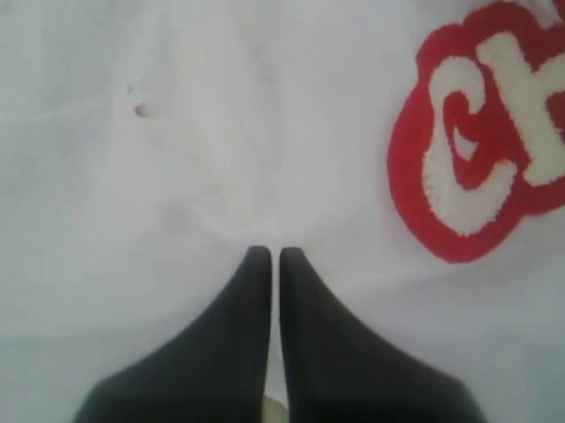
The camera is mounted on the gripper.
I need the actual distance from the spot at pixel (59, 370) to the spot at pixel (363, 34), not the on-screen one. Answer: I'd say 17.1cm.
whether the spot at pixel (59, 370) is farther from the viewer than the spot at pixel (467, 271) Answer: No.
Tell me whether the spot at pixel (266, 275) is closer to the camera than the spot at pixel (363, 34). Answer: Yes.
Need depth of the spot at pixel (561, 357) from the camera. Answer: 18.7cm, roughly.
